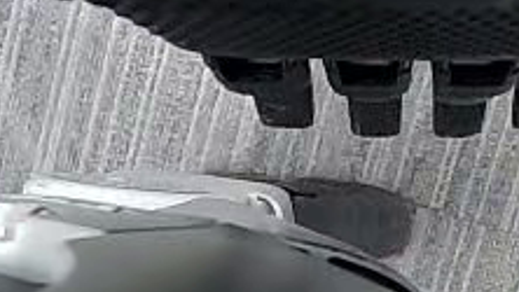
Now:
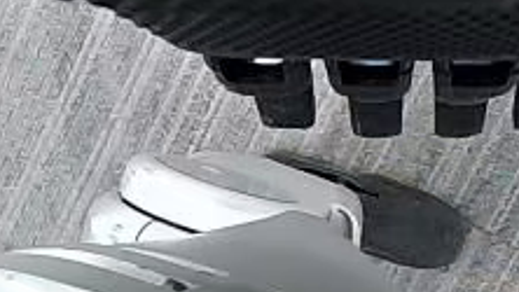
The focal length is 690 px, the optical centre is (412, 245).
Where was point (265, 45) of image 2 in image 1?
on the gripper
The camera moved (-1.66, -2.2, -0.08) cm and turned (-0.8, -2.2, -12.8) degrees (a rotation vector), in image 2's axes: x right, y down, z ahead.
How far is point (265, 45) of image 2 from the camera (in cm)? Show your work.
Same point in image 1: it moves with the camera, so can't triangulate
Depth ≈ 9.0 cm
